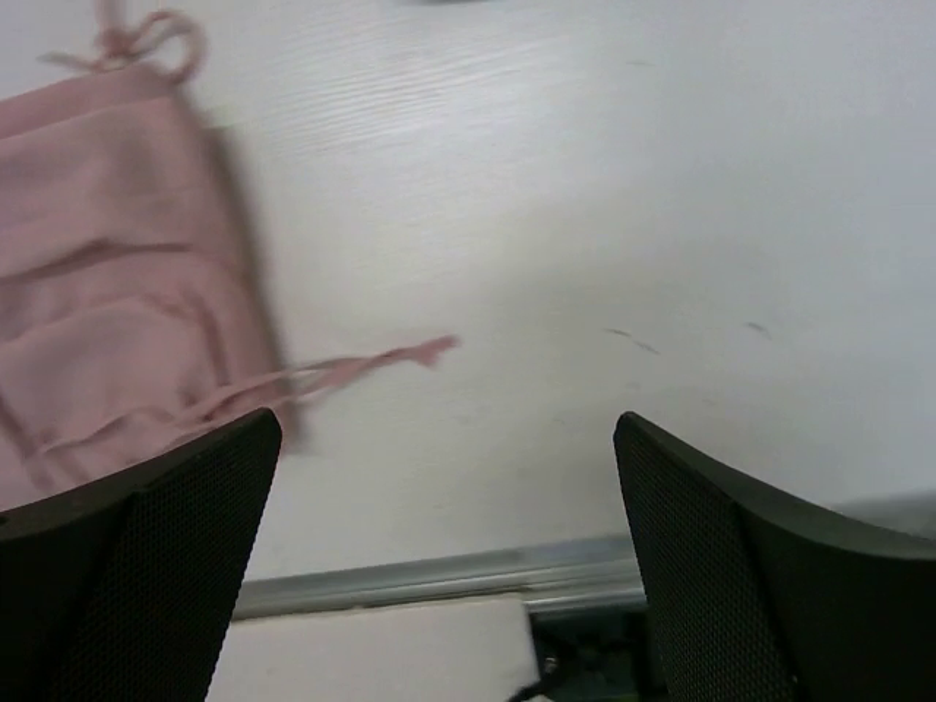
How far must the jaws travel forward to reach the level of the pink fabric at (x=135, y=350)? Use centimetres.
14.6
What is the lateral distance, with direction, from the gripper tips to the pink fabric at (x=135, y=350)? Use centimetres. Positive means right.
-20.3
